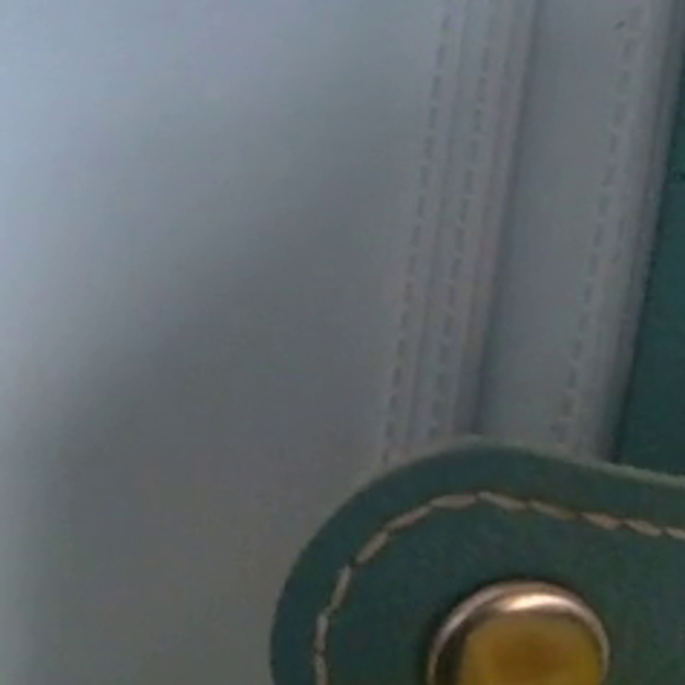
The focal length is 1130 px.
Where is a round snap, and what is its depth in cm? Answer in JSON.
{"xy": [519, 654], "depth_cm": 6.5}
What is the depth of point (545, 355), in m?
0.079
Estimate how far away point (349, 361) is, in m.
0.080
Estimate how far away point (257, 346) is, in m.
0.082
